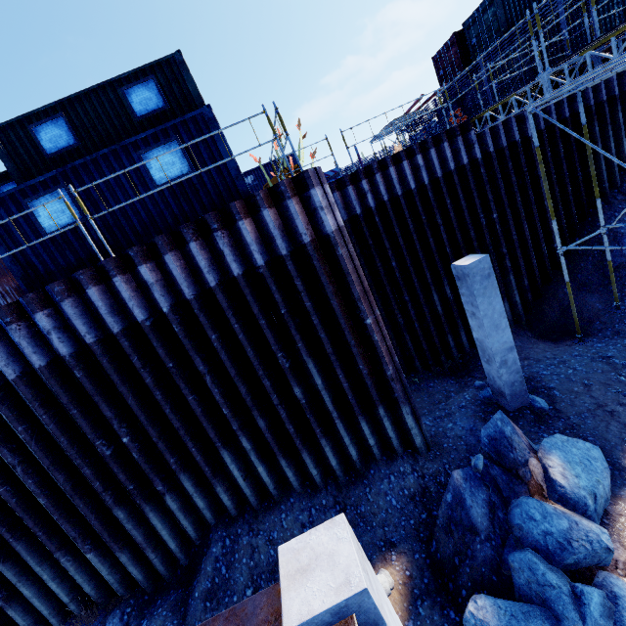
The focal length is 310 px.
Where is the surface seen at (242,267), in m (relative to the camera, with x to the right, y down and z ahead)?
(-1.38, -0.89, 6.11)

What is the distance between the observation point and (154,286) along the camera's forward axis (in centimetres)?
584

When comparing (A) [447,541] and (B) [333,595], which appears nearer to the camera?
(B) [333,595]

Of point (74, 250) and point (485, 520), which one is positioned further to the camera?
point (74, 250)

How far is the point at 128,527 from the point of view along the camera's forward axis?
671cm

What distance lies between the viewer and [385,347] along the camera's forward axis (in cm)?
700

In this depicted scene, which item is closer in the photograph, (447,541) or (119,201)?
(447,541)

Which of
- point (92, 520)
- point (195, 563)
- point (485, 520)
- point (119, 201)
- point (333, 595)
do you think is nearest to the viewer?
point (333, 595)

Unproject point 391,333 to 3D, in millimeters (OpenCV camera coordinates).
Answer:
(2816, 717, 11195)

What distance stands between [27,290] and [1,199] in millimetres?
2167

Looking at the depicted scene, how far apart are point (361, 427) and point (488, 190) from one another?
30.0 ft

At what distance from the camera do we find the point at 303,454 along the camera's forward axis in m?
7.05

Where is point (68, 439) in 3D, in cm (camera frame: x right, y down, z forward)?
(-482, 250, 618)

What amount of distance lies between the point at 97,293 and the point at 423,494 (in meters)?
7.87

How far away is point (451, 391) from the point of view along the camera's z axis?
410 inches

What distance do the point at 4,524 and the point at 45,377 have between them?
3331mm

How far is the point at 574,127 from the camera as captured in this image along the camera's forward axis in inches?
431

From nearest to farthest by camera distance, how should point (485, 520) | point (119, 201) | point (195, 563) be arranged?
point (485, 520) → point (195, 563) → point (119, 201)

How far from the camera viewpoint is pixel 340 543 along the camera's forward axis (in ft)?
7.86

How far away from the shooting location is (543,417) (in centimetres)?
793

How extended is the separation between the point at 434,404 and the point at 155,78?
1318 cm

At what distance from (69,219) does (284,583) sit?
884cm

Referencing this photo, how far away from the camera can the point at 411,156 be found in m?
10.2
